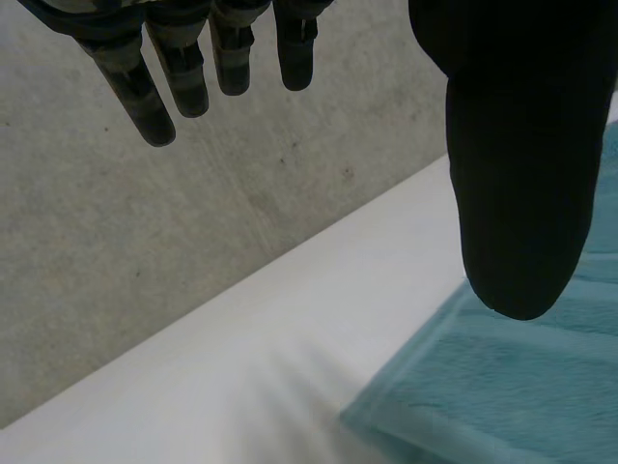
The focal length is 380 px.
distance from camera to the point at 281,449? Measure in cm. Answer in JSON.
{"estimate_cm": 26.6}
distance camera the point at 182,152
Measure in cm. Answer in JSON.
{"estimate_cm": 62.3}
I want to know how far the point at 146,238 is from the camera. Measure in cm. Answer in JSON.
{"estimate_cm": 60.9}
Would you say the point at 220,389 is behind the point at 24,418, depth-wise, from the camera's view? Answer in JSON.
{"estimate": false}
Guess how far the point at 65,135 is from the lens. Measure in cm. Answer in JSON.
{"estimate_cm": 55.5}
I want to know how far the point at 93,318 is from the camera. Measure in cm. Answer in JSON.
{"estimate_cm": 58.6}
